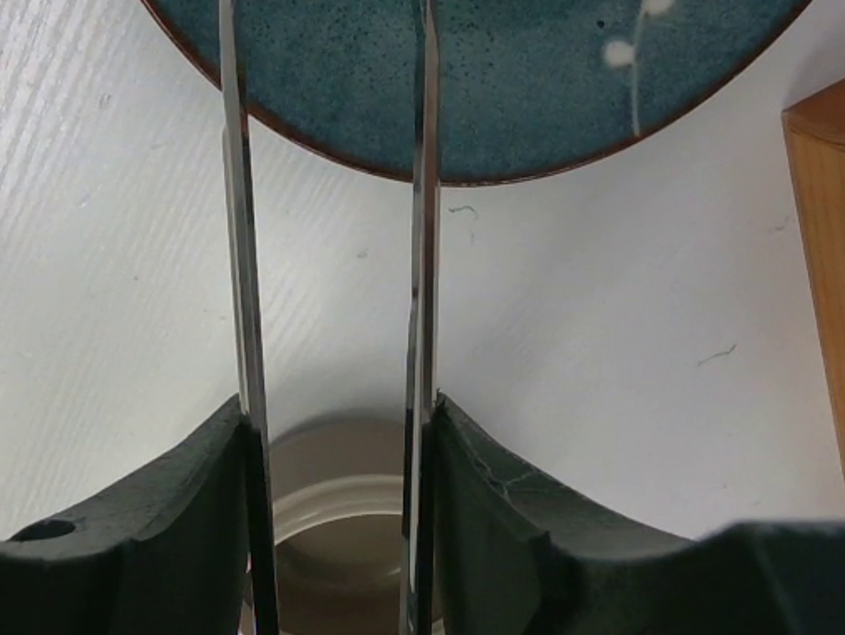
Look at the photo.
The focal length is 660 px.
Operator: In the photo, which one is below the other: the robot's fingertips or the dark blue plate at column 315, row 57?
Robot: the robot's fingertips
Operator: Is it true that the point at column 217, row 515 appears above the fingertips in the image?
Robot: no
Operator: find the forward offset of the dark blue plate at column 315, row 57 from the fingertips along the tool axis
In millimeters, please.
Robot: about 96 mm
